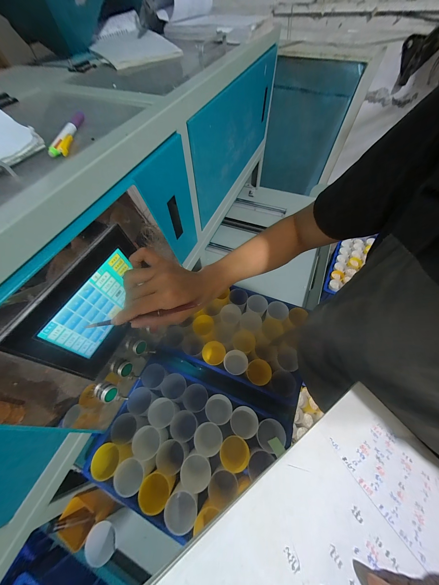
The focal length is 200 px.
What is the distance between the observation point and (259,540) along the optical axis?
0.434 feet

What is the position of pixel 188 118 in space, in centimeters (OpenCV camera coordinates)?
(-6.3, -35.4, 41.1)

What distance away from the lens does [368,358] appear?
0.819ft

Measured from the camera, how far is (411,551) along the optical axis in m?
0.148

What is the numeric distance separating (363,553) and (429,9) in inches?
62.72

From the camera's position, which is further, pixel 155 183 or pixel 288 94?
pixel 288 94

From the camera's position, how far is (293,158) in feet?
3.985

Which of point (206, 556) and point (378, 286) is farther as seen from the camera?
point (378, 286)

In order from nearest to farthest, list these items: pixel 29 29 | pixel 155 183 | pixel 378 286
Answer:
pixel 378 286 < pixel 155 183 < pixel 29 29

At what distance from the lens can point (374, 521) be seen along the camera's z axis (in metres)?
0.156

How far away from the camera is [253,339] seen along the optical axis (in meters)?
0.600

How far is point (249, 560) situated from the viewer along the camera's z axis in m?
0.125

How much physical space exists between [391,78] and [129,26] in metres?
1.153

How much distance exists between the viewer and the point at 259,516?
0.140 metres

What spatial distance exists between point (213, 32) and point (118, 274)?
0.770m

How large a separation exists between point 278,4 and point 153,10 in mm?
693

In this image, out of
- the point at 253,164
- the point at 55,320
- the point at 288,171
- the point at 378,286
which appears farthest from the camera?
the point at 288,171

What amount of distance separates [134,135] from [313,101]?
3.857ft

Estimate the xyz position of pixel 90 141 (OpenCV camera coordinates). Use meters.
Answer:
(-0.195, -0.229, 0.306)

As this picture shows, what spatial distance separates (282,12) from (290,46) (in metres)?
0.111

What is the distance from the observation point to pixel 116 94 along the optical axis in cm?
39.7

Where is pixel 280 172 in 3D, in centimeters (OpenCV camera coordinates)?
(38.0, -75.1, 126.0)
